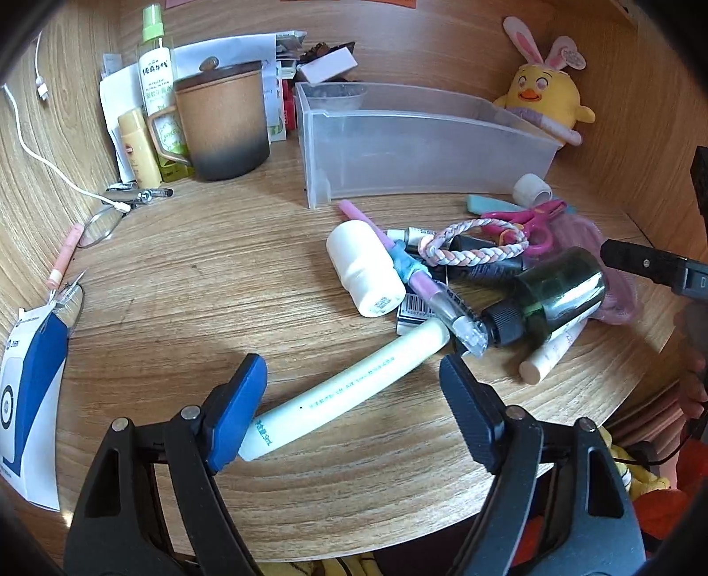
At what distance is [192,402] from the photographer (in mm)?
106

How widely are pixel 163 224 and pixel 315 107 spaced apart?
0.222 meters

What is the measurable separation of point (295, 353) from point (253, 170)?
208 millimetres

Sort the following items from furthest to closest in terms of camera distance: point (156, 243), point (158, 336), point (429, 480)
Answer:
point (156, 243)
point (158, 336)
point (429, 480)

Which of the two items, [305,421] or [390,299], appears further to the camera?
[390,299]

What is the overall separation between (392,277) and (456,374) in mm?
58

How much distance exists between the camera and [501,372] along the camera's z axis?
12.1 cm

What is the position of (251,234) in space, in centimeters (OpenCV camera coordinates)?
(-7.3, -3.7, 18.3)

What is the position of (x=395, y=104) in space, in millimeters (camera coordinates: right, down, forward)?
(53, -227, 283)

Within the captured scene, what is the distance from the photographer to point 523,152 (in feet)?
0.642

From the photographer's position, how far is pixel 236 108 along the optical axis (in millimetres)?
185

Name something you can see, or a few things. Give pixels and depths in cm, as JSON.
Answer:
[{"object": "tube", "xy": [350, 390], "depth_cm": 10.2}, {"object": "bin", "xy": [421, 146], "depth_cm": 18.3}]

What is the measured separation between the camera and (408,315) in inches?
5.32

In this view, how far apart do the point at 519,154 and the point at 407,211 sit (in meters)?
0.130

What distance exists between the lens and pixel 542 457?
53 millimetres

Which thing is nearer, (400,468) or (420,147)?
(400,468)

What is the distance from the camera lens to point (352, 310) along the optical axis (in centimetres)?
14.5

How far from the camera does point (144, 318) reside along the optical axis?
0.133 metres
